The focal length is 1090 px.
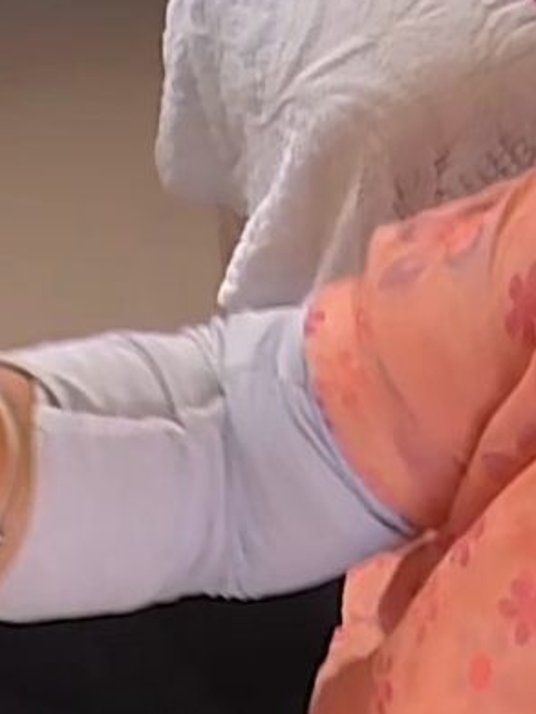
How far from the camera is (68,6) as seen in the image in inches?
63.05

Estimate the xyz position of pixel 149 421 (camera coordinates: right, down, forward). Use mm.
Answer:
(-33, 19, 311)

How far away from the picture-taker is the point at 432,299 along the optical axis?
0.289 metres

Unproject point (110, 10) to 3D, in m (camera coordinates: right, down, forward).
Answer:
(-0.223, -0.492, 1.637)

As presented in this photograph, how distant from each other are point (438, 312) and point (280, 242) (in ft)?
1.118

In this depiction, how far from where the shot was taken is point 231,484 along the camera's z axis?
13.12 inches

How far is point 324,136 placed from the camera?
577 mm

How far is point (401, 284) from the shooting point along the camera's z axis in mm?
296

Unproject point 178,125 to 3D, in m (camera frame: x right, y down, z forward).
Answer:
(-0.059, -0.152, 0.753)

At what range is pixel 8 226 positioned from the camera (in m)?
1.989

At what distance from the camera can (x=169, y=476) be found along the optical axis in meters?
0.325

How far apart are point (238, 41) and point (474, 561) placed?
434mm

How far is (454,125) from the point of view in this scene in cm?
57.3

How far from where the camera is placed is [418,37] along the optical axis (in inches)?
22.55
